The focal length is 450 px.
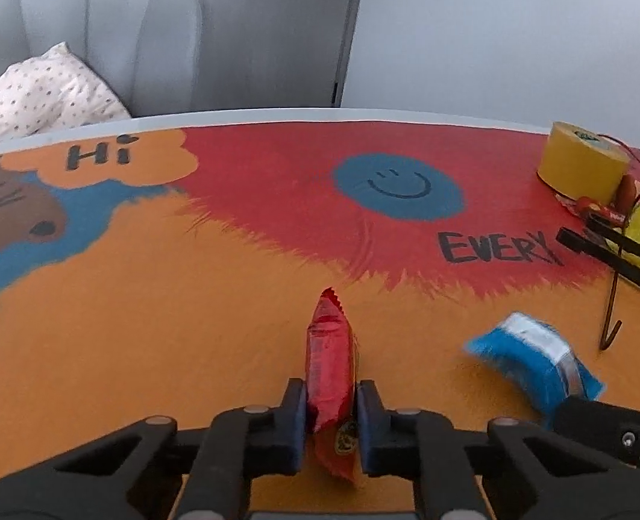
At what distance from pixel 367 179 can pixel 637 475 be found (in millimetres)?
269

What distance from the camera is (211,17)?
1513 millimetres

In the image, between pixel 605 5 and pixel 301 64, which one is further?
pixel 301 64

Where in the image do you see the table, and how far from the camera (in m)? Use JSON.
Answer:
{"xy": [97, 338], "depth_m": 0.177}

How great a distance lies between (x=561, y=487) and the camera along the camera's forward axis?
0.061 m

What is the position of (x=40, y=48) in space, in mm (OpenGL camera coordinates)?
(-533, 410, -664)

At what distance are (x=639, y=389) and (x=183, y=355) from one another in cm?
23.1

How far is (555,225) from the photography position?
0.998 ft

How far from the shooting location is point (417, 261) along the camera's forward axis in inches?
9.66

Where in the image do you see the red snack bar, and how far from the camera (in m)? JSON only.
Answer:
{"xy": [330, 363], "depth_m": 0.142}

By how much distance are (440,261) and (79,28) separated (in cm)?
82.7

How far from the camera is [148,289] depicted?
0.665 feet

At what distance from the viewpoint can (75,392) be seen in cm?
15.4

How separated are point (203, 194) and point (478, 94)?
98.3 cm

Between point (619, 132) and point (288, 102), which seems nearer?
point (619, 132)

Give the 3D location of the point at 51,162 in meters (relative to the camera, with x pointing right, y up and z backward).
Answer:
(-0.197, 0.074, -0.283)

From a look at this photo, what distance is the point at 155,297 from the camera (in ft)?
0.656

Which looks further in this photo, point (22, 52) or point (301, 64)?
point (301, 64)

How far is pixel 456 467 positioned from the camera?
74mm
